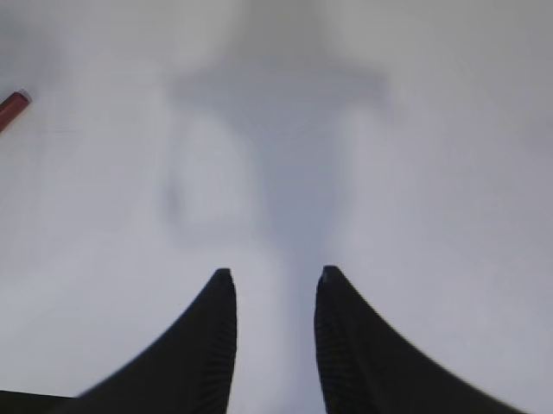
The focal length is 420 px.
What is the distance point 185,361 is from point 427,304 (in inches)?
12.55

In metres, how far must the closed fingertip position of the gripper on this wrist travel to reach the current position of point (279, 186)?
0.225

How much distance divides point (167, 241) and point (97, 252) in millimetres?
55

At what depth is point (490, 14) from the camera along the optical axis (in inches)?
13.68

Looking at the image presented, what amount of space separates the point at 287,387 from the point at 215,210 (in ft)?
0.515

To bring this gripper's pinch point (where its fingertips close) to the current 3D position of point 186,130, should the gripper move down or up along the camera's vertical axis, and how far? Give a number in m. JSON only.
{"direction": "up", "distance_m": 0.074}

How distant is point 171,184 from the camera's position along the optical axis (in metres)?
0.340

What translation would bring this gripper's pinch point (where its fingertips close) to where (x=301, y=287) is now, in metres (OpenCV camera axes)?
(0.020, 0.054, 0.226)

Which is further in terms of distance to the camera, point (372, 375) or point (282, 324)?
point (282, 324)

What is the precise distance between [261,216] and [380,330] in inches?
10.31

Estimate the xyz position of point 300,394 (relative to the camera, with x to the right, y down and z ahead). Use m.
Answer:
(0.018, 0.167, 0.350)

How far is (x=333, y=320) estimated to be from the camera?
93 millimetres

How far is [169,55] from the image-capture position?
33.6 centimetres

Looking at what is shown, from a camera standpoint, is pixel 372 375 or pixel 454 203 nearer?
pixel 372 375

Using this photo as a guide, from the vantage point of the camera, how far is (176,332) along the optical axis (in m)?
0.084

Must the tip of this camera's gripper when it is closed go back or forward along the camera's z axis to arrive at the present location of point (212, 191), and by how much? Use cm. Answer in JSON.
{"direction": "forward", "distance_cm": 22.0}

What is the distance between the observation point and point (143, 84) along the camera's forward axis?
0.336 meters

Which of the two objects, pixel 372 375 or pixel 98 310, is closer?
pixel 372 375

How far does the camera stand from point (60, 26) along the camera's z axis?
0.331 m

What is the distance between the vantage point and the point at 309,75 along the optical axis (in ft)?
1.123

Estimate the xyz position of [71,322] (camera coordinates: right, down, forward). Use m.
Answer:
(-0.165, 0.104, 0.340)

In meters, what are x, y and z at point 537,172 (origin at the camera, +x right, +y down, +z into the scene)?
(0.214, -0.015, 0.354)

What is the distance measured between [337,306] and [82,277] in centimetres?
30.1

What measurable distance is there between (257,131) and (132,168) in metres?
0.104

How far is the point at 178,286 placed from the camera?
343 millimetres
